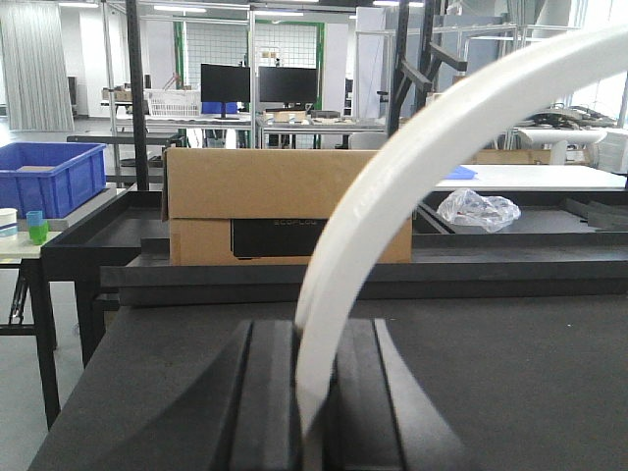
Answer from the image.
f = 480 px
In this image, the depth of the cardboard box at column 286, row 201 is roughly 0.877 m.
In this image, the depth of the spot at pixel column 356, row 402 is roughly 0.079 m.
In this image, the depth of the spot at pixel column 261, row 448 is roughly 0.068 m.
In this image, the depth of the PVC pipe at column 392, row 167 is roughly 0.083 m.
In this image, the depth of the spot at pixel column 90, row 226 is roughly 1.374 m.
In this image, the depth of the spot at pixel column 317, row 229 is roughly 0.895 m.
